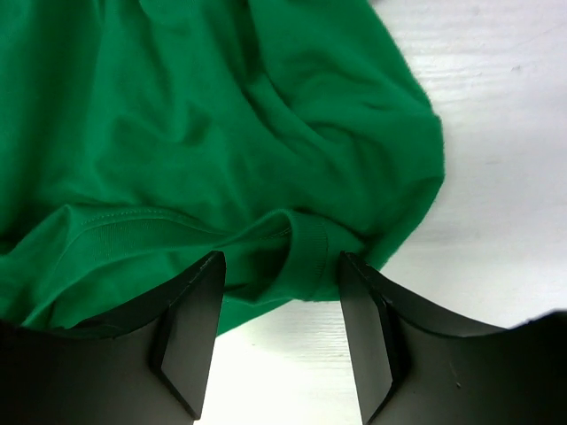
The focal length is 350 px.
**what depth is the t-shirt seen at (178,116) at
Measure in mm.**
About 157 mm.

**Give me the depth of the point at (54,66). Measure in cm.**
Its depth is about 15.0 cm.

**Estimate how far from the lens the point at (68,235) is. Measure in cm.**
It's about 17.7 cm away.

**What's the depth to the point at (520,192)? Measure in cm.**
About 16.1 cm.

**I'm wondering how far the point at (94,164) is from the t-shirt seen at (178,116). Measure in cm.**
That's roughly 4.8 cm.

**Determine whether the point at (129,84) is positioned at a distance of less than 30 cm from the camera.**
Yes.

